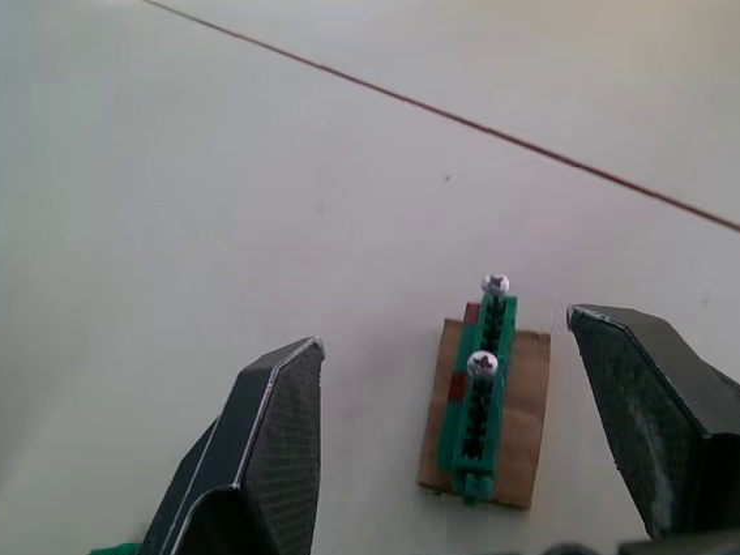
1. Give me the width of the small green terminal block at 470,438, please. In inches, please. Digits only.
0.5
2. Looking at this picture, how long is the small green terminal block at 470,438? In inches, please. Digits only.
1.9
